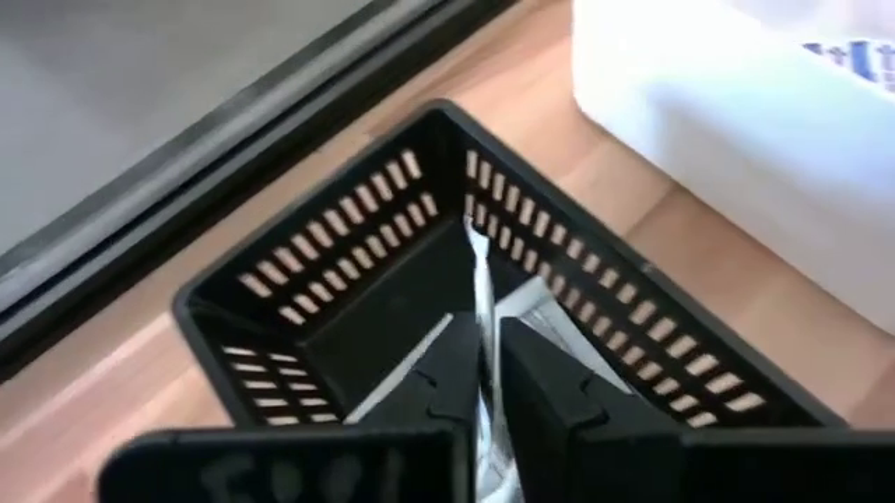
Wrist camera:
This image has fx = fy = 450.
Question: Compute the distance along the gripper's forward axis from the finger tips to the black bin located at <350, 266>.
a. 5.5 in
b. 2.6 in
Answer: b

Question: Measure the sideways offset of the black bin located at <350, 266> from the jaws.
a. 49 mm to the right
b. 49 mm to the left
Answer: b

